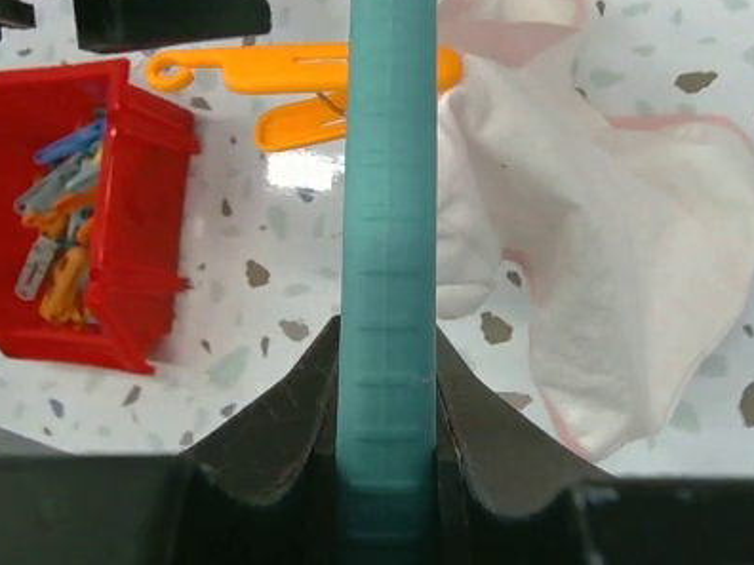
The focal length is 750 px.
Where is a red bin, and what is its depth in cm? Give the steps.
Location: (27, 109)
Opposite edges: (58, 360), (95, 64)
Size in the image = √((95 − 58)² + (360 − 64)²) = 298 px
Physical size ≈ 18.4 cm
Depth = focal length × physical size / size in the image = 750 × 18.4 / 298 = 46.3 cm
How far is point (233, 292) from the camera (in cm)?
46.5
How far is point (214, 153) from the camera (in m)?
0.484
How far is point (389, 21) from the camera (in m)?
0.087
